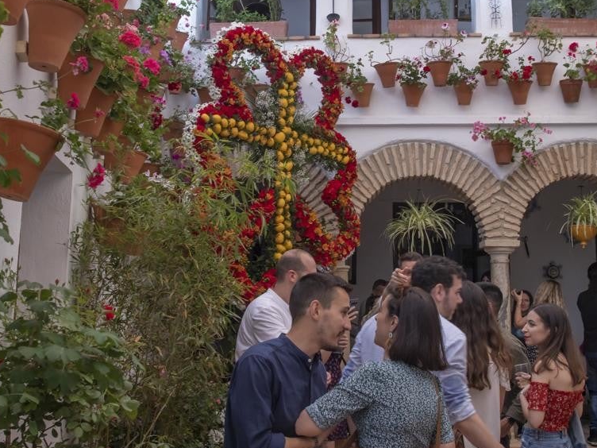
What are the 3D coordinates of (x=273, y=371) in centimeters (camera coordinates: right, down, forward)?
(-8, 48, 253)

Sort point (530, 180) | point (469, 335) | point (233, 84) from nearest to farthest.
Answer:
point (469, 335) < point (233, 84) < point (530, 180)

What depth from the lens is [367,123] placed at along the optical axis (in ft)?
27.0

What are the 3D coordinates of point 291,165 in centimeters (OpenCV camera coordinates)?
(-5, -48, 645)

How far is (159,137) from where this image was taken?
4.95 meters

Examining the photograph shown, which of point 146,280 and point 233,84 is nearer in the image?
point 146,280

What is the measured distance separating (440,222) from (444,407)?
5.08 metres

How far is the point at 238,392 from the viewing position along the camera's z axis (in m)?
2.47

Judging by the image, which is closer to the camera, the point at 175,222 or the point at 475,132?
the point at 175,222

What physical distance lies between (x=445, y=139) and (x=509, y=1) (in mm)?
1656

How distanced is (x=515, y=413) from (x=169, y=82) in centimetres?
374

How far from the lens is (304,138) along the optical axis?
6770 mm

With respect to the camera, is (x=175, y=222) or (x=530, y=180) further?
(x=530, y=180)

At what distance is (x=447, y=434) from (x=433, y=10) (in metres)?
7.42

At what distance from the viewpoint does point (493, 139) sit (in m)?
8.03

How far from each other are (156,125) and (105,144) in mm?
2289

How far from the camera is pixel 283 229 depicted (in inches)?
247

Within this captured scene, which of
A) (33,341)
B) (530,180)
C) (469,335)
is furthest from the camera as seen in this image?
(530,180)

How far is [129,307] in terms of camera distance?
406 cm

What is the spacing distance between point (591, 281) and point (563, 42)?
261 cm

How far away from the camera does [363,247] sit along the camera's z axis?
34.3ft

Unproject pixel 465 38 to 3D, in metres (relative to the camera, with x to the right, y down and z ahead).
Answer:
(1.80, -1.99, 8.27)

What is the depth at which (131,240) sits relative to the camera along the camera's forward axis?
13.5 feet
